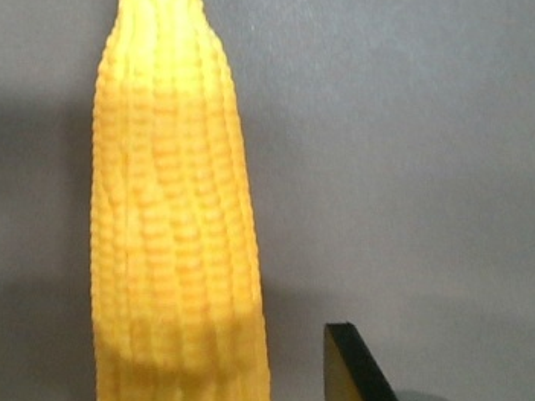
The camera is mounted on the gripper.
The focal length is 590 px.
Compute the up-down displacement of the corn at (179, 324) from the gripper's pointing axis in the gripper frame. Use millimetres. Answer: up: 11 mm
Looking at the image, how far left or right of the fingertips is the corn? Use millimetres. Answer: right: 8 mm
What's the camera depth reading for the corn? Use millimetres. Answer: 145 mm
